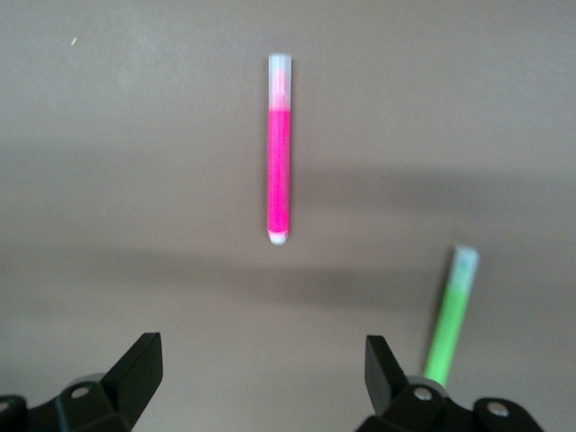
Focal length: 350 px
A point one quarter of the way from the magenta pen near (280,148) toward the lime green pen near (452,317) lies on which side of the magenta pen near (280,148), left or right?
Right
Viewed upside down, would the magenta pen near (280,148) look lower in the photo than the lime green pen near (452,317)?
Yes
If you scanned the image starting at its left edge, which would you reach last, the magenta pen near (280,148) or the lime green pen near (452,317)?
The lime green pen
